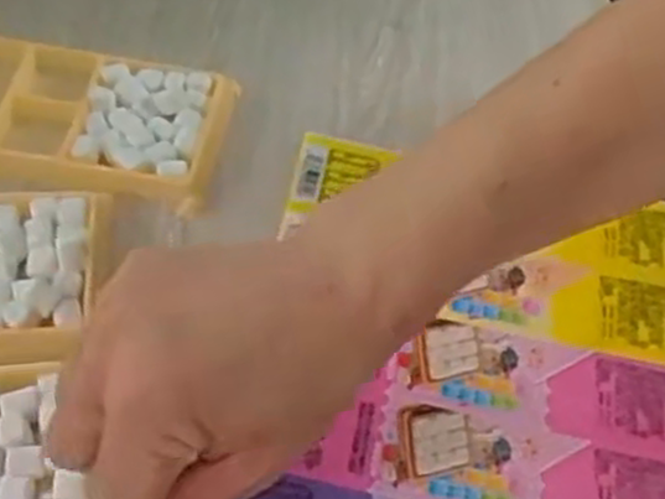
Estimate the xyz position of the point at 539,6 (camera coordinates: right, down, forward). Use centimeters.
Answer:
(10.8, -12.6, 50.6)

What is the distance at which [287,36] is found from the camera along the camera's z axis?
474 millimetres

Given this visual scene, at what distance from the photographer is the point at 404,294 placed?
0.30 metres

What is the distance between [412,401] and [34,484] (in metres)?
0.14

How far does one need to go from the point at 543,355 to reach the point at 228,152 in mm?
160

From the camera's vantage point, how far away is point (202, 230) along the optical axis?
0.40 m

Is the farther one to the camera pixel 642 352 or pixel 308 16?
pixel 308 16

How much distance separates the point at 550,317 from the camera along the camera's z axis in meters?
0.39

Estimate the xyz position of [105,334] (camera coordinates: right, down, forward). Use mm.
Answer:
(-66, 25, 277)

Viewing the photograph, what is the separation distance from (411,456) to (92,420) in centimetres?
12.4

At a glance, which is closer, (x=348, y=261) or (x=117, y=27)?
(x=348, y=261)

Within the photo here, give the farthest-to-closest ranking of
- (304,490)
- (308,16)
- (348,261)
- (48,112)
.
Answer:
(308,16) → (48,112) → (304,490) → (348,261)

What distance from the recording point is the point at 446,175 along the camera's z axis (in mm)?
319

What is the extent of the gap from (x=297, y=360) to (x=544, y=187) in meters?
0.10

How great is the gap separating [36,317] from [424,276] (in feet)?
0.50

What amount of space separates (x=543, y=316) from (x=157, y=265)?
168 millimetres

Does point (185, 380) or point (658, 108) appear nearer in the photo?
point (185, 380)

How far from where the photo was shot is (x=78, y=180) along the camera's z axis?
1.340 ft

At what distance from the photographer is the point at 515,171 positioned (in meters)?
0.32

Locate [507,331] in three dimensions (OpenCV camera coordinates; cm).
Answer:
(7.0, 3.3, 38.3)

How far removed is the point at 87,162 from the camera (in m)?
0.41

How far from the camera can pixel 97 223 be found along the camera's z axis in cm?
39.0

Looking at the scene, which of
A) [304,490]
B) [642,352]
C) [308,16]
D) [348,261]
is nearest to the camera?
[348,261]
